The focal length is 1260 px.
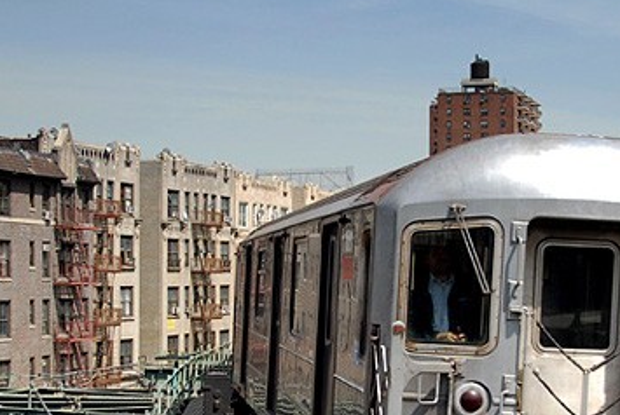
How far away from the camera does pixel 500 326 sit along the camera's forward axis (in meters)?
8.26

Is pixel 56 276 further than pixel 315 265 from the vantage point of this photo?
Yes

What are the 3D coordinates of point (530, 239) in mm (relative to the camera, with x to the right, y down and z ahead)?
(1492, 220, 8513)

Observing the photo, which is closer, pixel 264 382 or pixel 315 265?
pixel 315 265

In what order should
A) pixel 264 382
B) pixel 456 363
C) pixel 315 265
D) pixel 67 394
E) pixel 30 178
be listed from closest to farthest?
pixel 456 363 → pixel 315 265 → pixel 264 382 → pixel 67 394 → pixel 30 178

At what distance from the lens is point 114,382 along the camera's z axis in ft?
189

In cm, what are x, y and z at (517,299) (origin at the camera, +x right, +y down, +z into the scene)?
(137, 61, 826)

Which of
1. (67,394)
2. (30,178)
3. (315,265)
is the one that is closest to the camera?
(315,265)

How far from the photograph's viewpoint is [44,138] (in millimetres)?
55427

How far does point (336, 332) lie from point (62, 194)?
1877 inches

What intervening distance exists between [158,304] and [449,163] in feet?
183

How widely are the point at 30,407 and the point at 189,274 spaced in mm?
38388

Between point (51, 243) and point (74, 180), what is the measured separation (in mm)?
3217

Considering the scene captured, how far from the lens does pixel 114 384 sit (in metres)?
57.5

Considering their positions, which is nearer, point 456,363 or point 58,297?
point 456,363

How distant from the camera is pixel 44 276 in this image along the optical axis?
54135mm

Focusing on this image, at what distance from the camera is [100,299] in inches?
2327

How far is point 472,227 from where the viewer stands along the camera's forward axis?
8.38 meters

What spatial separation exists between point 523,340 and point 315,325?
2.91 meters

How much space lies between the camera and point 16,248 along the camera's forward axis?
52.1 metres

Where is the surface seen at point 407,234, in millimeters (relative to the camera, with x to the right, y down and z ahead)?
(652, 182, 8385)

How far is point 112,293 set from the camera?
60.0 m

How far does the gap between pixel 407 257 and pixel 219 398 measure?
60.1ft
